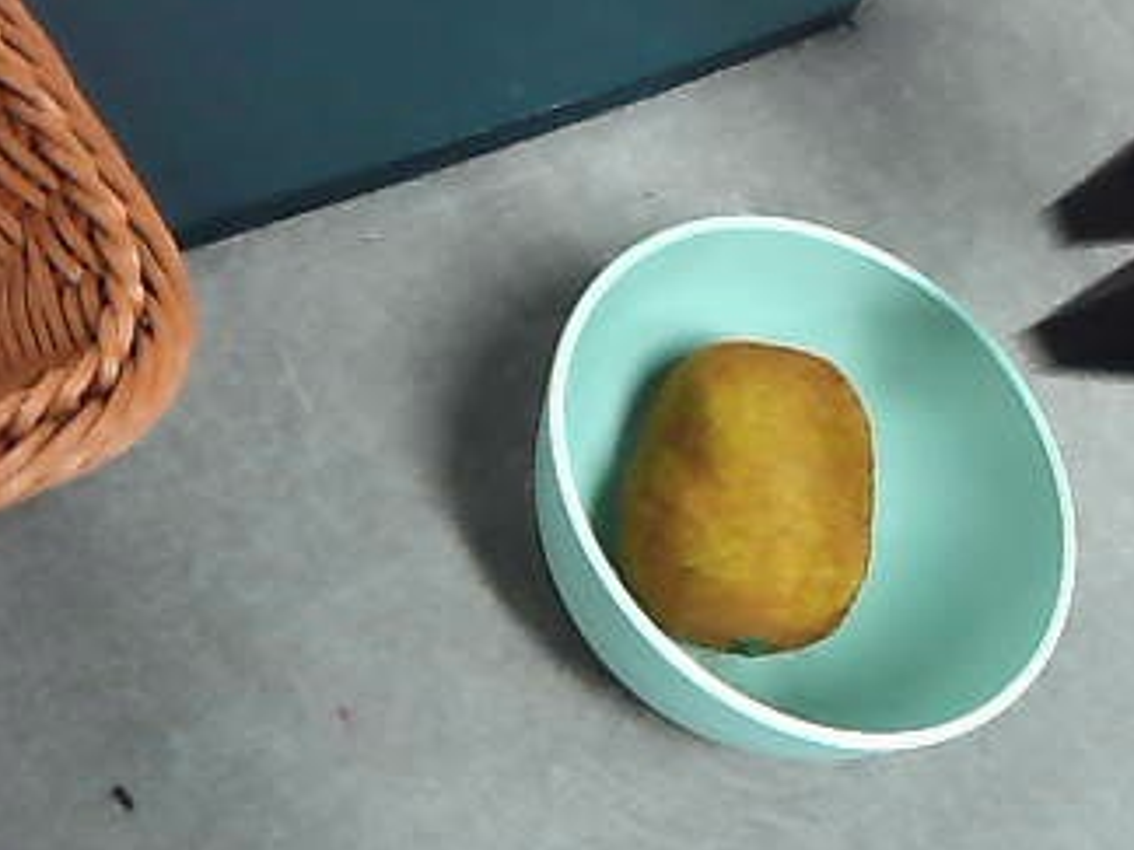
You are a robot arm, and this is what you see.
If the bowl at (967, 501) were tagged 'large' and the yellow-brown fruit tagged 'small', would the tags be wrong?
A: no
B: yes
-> A
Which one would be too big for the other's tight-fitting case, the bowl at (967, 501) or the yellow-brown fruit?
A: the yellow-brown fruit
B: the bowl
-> B
